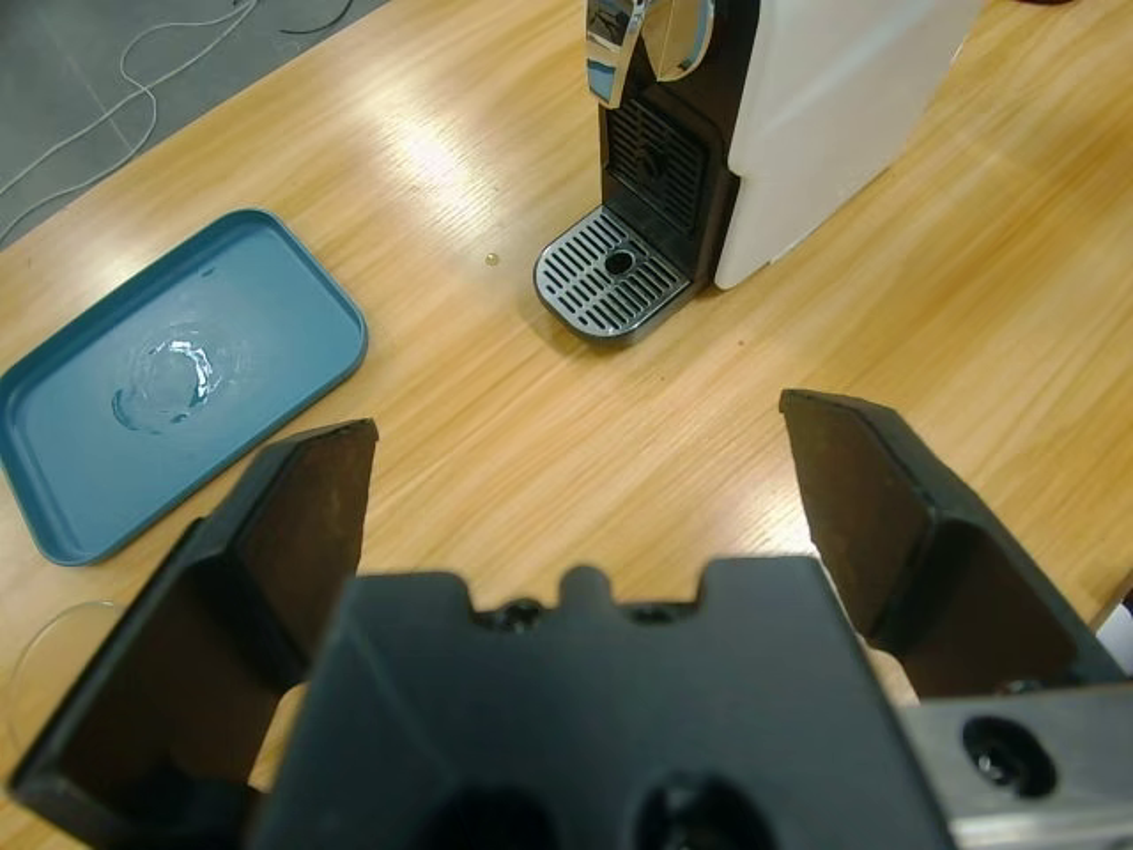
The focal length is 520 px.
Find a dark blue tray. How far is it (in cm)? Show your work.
Pixel: (234, 332)
Edge pixels: (16, 494), (319, 266)
Apparent size = √((319 - 16)² + (494 - 266)²) = 379 px
Real size ≈ 24.1 cm
Depth = focal length · real size / apparent size = 520 · 24.1 / 379 = 33.1 cm
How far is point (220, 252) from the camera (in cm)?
38.0
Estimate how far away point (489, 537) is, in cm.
30.7
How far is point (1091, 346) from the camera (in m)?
0.319
